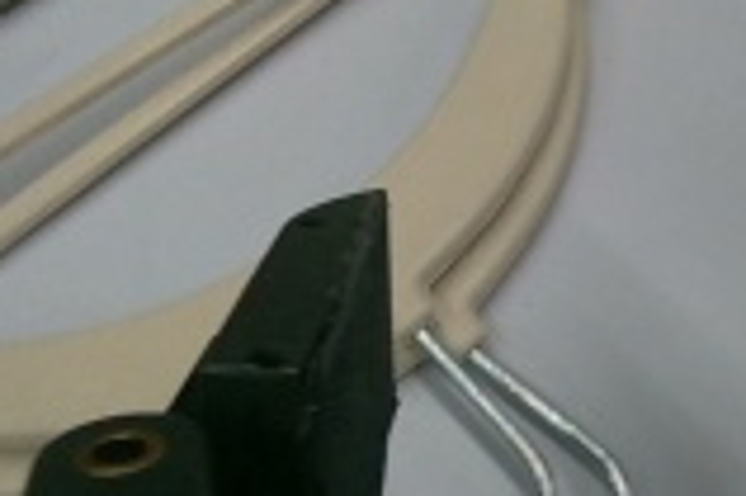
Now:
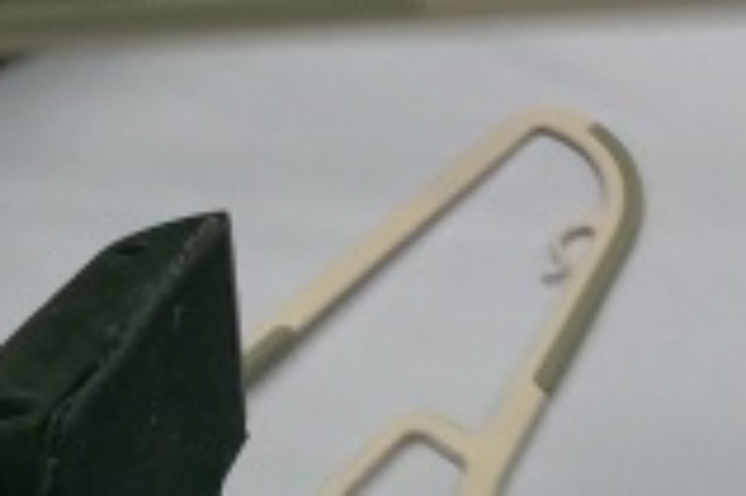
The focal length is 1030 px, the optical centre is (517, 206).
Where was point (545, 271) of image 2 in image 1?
out of view
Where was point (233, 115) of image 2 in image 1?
out of view
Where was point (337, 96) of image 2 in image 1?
out of view
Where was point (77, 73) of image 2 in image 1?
out of view
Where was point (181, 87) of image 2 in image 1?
out of view
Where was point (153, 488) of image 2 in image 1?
on the gripper
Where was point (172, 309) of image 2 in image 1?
on the gripper
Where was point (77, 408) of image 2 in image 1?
on the gripper
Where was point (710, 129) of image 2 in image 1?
out of view
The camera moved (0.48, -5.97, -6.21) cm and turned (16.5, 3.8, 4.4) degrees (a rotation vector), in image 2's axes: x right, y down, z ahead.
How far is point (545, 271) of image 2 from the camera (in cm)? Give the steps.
Same point in image 1: out of view, so can't triangulate
Depth ≈ 31.6 cm
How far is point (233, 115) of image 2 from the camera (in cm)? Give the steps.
Same point in image 1: out of view, so can't triangulate
Depth ≈ 39.3 cm
